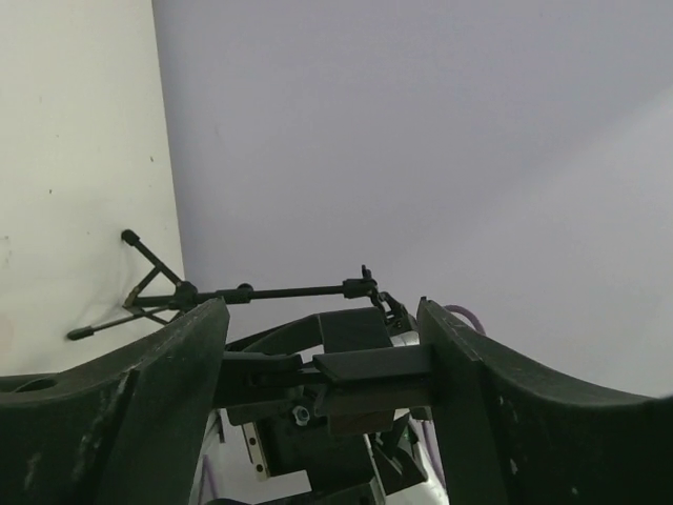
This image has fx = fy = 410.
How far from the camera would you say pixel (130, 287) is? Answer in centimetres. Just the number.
53.3
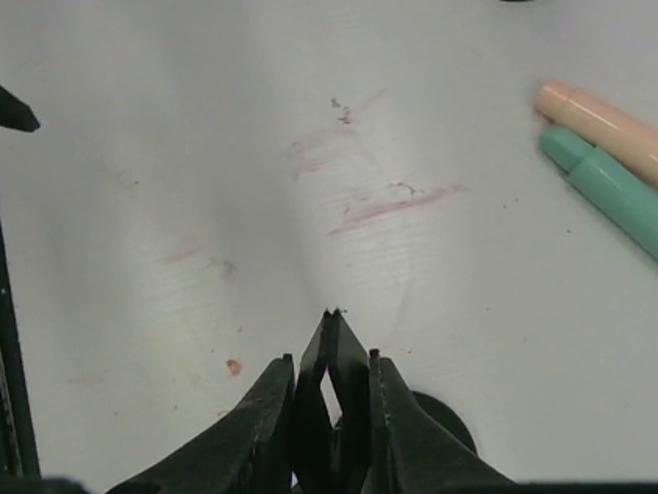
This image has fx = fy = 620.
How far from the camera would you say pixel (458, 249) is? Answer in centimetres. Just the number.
46.3
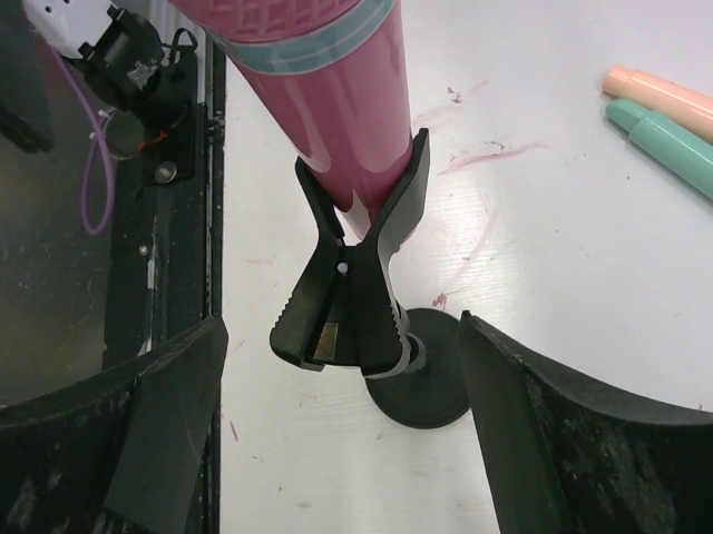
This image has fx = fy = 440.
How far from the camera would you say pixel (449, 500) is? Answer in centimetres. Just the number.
37.5
